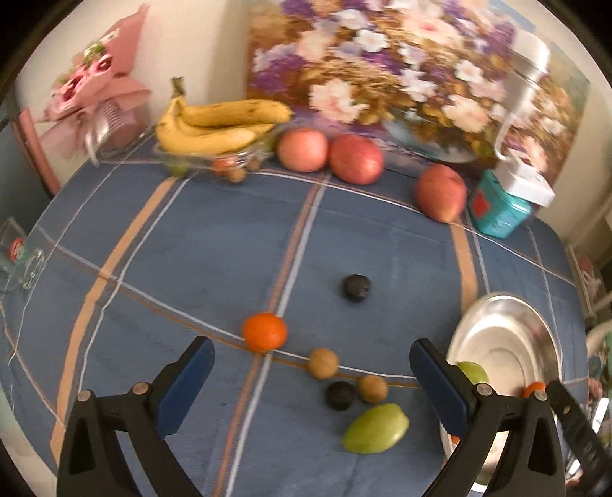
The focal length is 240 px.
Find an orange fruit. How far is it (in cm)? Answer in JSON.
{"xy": [264, 332], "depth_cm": 17.4}
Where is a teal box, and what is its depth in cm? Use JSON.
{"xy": [496, 211], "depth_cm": 25.6}
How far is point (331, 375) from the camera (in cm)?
17.5
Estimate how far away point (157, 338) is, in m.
0.187
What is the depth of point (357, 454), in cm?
15.0
